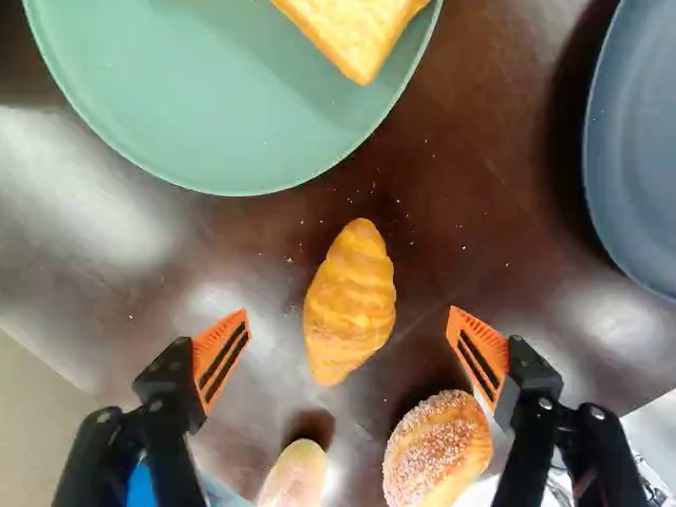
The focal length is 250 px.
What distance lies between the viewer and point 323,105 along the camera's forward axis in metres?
0.16

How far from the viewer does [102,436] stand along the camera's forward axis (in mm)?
92

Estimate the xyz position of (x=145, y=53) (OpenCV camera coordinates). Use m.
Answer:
(-0.128, -0.132, 0.154)

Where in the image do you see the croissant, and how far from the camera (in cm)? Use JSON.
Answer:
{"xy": [351, 302], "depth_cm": 16.8}

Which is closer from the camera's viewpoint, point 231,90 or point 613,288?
point 231,90

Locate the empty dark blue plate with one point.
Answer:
(643, 148)

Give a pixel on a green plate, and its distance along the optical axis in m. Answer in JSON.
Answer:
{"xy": [212, 127], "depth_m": 0.167}

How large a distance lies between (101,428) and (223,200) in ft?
0.49

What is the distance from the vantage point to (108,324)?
253 mm

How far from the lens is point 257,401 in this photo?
271 mm

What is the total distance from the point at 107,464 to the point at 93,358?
0.895 ft

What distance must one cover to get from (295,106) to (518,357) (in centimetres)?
18.8

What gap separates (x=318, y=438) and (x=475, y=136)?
0.33 m

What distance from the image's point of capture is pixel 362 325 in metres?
0.17

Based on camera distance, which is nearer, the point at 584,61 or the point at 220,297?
the point at 584,61

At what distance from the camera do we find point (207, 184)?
0.17 m

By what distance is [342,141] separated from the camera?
0.521ft

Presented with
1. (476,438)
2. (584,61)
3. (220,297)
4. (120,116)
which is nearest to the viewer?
(584,61)

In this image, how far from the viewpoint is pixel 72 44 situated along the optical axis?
150 mm

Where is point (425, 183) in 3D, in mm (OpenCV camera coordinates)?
(53, -55, 175)

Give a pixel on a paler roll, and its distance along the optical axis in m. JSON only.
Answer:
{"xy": [294, 476], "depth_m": 0.242}
